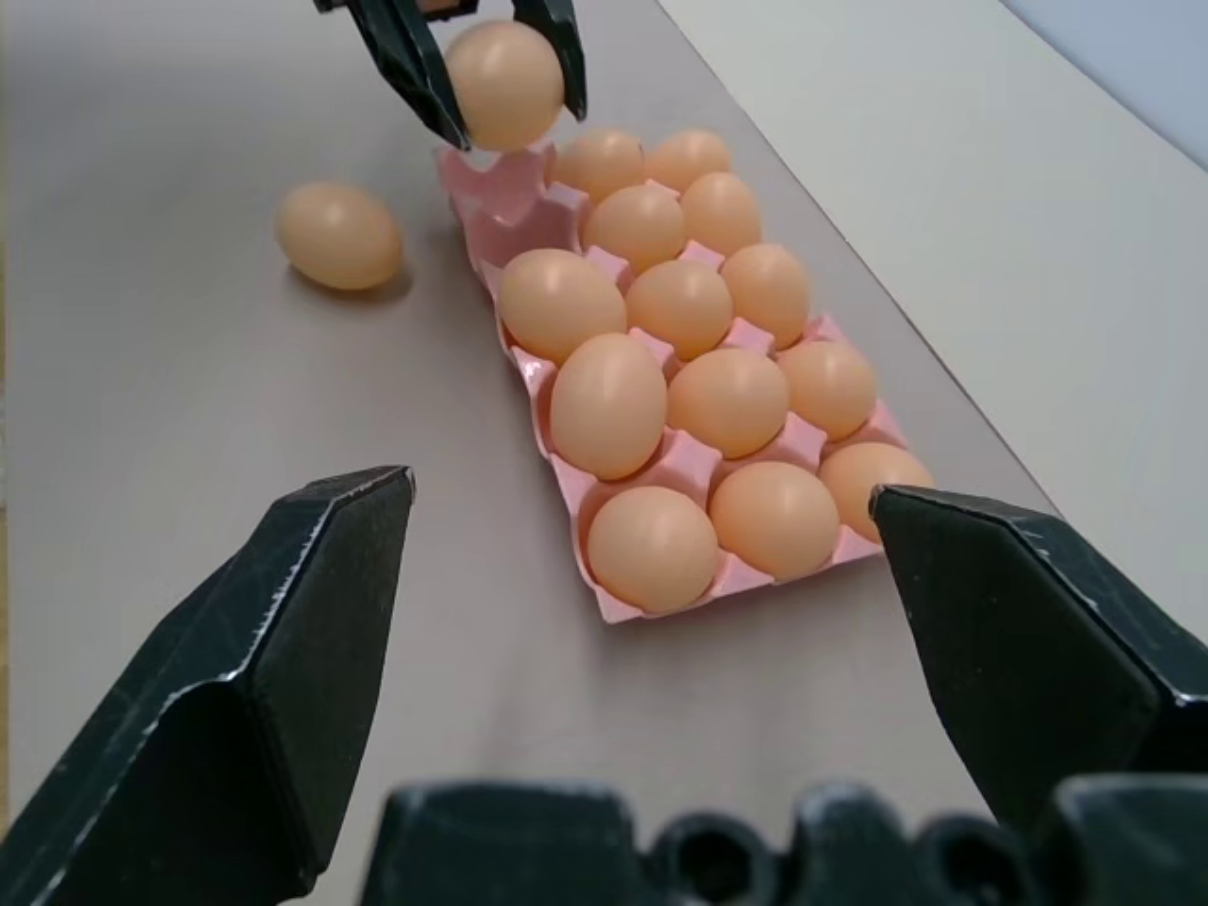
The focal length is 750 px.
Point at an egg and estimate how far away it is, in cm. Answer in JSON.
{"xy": [652, 542], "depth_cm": 22.0}
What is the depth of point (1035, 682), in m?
0.07
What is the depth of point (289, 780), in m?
0.06
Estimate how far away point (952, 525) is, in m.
0.08
